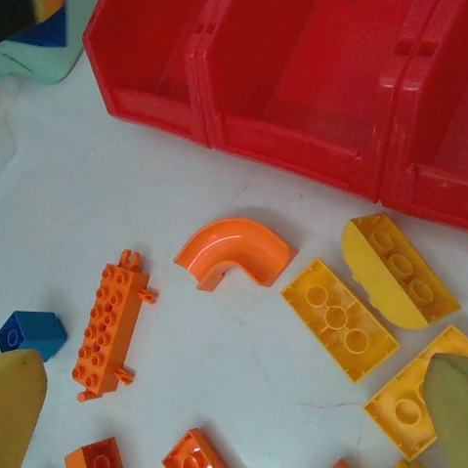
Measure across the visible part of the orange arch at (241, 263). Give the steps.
Real span ≈ 6.3 cm
Edge pixels: (199, 229), (268, 286)
Span in the image = √((268 − 199)² + (286 − 229)²) = 89 px
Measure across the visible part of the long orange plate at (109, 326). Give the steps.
Real span ≈ 11.2 cm
Edge pixels: (95, 397), (138, 254)
Span in the image = √((138 − 95)² + (397 − 254)²) = 149 px
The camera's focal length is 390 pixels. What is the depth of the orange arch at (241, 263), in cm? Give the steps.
Distance from the camera = focal length × real span / span in the image = 390 × 6.3 / 89 = 27.6 cm
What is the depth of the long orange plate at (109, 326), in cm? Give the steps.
Distance from the camera = focal length × real span / span in the image = 390 × 11.2 / 149 = 29.3 cm
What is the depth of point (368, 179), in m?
0.198
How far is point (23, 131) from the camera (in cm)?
45.4
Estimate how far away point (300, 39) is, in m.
0.281
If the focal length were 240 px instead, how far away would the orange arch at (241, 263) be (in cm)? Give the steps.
Distance from the camera = focal length × real span / span in the image = 240 × 6.3 / 89 = 17.0 cm
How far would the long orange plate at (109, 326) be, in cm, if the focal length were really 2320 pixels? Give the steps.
Distance from the camera = focal length × real span / span in the image = 2320 × 11.2 / 149 = 174.4 cm
